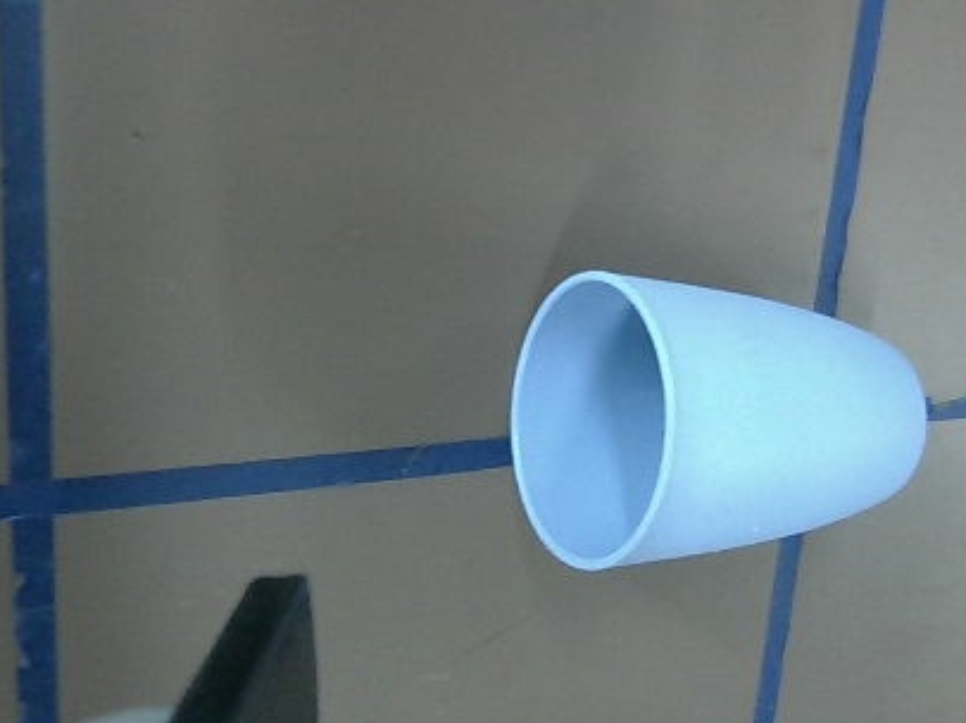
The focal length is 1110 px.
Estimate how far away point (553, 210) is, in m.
0.320
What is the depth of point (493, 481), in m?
0.336
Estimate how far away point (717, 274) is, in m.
0.349
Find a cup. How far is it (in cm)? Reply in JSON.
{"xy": [691, 419], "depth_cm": 26.6}
